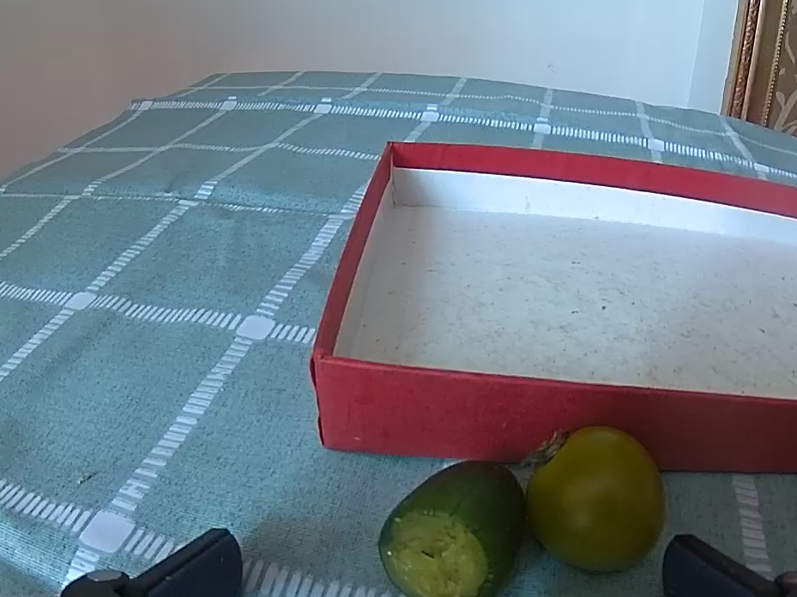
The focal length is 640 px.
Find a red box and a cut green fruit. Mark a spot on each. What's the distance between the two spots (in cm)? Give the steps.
Red box: pixel (749, 346), depth ≈ 24.1 cm
Cut green fruit: pixel (449, 543), depth ≈ 13.6 cm
Gap in the image plane ≈ 13.1 cm
Depth gap = 24.1 - 13.6 = 10.5 cm
Distance = √(gap in the image plane² + depth gap²) = √(13.1² + 10.5²) = 16.8 cm
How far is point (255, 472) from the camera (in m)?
0.18
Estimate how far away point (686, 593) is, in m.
0.12
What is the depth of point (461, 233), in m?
0.30
